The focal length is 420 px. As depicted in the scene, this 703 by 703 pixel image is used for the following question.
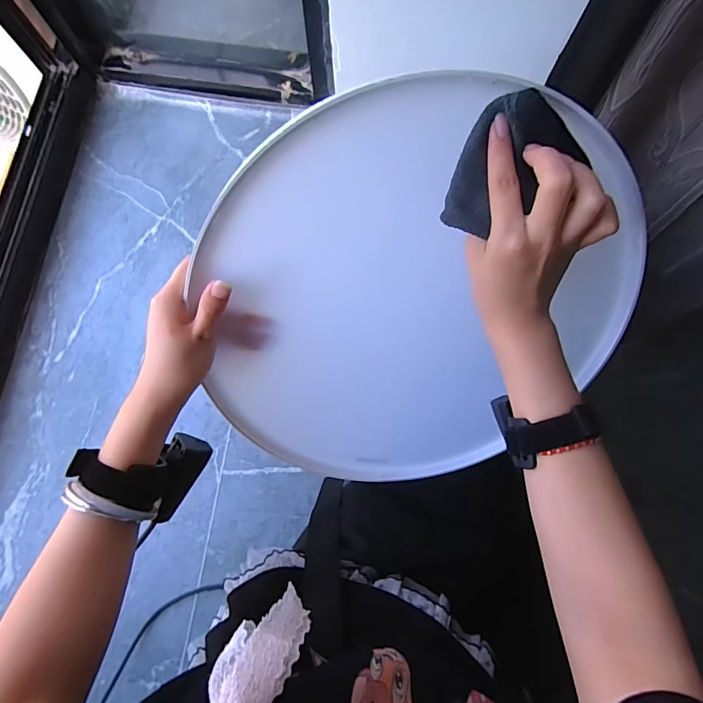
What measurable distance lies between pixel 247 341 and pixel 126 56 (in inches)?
22.77

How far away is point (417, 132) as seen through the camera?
27.5 centimetres

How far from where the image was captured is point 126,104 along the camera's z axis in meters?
0.66

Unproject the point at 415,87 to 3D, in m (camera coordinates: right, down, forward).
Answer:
(0.039, -0.159, 0.254)

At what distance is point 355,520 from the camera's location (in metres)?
0.43

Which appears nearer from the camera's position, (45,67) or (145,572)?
(145,572)

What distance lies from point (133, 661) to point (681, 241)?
3.794 feet

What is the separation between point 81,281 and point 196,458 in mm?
411

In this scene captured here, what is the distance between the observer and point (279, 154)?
0.26 meters

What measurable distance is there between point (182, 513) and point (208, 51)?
0.66 metres

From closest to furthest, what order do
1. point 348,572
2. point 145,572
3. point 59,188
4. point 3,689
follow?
1. point 3,689
2. point 348,572
3. point 145,572
4. point 59,188

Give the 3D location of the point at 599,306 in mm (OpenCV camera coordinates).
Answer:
(222, -40, 377)

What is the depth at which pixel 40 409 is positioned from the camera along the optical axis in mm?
582

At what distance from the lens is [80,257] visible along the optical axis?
0.62 metres

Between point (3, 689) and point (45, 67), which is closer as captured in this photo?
point (3, 689)

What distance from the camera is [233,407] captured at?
15.01 inches

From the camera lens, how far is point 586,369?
15.79 inches

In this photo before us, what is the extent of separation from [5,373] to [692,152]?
1107mm

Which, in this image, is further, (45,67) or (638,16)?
(45,67)

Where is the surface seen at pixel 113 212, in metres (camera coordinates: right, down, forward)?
(-0.355, -0.209, 0.630)

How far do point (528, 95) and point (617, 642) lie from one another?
31.9cm

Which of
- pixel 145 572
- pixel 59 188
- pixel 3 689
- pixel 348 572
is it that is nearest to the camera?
pixel 3 689

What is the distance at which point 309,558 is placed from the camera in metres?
0.39
